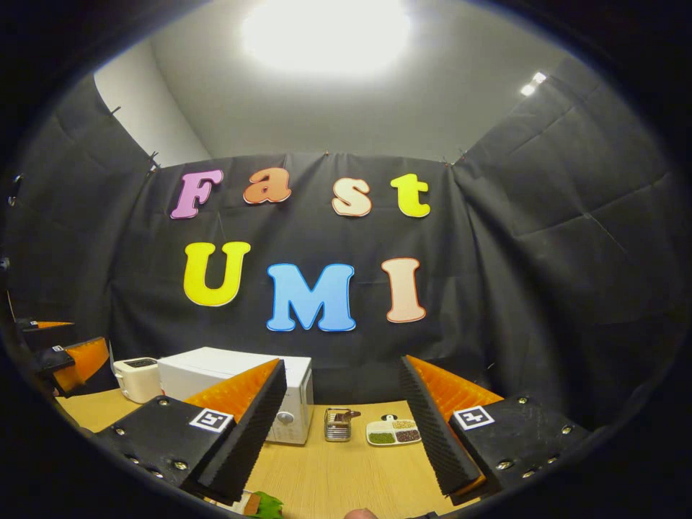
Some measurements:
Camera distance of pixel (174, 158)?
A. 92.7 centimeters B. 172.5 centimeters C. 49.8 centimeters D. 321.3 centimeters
B. 172.5 centimeters
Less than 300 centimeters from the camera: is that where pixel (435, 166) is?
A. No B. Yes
B. Yes
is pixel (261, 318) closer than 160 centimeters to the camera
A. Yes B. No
A. Yes
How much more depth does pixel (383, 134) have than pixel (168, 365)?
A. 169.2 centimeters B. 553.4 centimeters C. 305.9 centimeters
A. 169.2 centimeters
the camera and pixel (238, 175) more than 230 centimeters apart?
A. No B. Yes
A. No
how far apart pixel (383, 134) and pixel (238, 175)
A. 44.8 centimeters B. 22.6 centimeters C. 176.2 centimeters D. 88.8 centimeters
C. 176.2 centimeters
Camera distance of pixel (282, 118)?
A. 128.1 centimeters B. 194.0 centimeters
B. 194.0 centimeters
